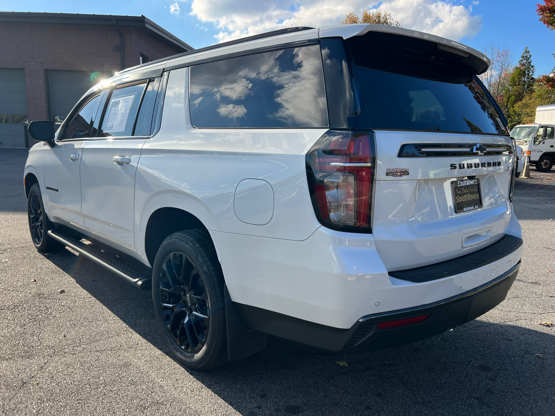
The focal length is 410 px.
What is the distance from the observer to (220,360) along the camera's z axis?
2.45 m

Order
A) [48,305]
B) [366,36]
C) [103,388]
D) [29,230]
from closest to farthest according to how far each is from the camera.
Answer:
[366,36] < [103,388] < [48,305] < [29,230]

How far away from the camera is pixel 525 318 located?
349 centimetres

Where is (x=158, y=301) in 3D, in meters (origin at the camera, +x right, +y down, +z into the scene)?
(-0.82, 0.65, 2.85)

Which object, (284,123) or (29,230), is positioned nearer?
(284,123)

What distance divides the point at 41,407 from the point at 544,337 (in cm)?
346

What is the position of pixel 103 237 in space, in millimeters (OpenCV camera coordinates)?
(-1511, 254, 3584)

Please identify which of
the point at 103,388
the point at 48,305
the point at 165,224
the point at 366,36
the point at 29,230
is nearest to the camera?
the point at 366,36

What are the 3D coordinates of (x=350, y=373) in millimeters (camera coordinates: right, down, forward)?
(468, 1059, 2648)

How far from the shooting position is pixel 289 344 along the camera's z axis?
3023mm

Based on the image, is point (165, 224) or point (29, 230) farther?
point (29, 230)

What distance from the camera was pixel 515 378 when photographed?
8.57ft

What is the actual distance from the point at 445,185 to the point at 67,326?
293 cm

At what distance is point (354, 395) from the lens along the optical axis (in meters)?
2.41

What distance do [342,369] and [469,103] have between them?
188 centimetres

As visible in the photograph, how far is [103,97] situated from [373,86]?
9.20 ft

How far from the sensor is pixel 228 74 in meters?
2.54

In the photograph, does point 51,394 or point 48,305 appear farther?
point 48,305

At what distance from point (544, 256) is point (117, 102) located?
212 inches

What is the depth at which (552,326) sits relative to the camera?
3346mm

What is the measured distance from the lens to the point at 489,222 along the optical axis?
2508mm

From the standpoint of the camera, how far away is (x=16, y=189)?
10.3 metres

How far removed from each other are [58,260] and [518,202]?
9977mm
